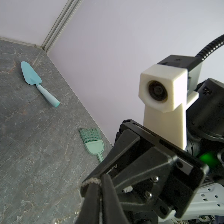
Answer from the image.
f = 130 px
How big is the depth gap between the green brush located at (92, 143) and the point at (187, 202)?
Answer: About 421 millimetres further away.
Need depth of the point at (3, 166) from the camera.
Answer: 254 millimetres.
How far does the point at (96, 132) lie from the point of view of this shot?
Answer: It's about 597 millimetres away.
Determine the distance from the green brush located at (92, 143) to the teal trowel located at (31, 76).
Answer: Around 351 millimetres.
